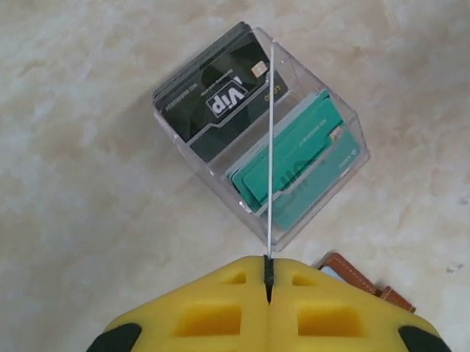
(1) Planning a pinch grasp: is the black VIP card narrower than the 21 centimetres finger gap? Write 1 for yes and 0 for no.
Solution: 1
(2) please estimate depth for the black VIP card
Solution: 28.8 centimetres.
